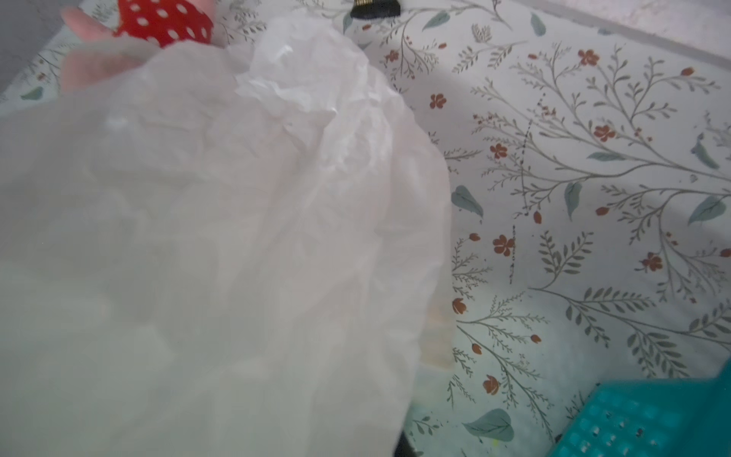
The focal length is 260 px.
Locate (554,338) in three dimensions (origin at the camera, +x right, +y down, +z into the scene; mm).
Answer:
(147, 81, 195)

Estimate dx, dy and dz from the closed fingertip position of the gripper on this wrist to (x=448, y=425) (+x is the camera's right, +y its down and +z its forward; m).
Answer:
(0.064, 0.088, 0.095)

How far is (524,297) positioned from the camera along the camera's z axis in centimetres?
20.5

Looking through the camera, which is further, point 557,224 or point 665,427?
point 557,224

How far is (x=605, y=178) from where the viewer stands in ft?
0.715

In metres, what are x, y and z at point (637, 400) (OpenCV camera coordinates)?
(0.156, 0.093, 0.145)

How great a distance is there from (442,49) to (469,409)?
0.314 m

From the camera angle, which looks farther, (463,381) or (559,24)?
(559,24)

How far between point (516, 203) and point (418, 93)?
0.139 m

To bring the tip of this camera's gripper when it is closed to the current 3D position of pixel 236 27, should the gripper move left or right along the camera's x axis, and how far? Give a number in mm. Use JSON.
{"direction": "left", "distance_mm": 156}

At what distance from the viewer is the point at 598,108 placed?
23.3cm

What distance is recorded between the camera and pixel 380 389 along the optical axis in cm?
7.4

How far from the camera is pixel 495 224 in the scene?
221 mm

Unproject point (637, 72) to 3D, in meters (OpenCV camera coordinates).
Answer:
(0.255, -0.132, 0.236)

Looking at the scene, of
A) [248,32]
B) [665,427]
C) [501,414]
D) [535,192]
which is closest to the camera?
[665,427]

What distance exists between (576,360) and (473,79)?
0.245 meters

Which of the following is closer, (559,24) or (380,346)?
(380,346)

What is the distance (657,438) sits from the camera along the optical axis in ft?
0.407

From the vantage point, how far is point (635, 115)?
0.227 metres

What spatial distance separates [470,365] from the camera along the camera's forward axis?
0.198 meters

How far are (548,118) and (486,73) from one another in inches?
2.83

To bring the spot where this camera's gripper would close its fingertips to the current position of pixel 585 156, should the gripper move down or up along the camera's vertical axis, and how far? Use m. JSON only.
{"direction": "up", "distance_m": 0.107}

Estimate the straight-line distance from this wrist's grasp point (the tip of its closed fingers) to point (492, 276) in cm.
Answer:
15.8

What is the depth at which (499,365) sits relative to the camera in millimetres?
195

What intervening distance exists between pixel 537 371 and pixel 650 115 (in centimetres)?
23.1

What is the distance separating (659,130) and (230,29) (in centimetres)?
45.5

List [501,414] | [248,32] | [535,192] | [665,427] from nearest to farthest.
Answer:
[665,427] < [501,414] < [535,192] < [248,32]
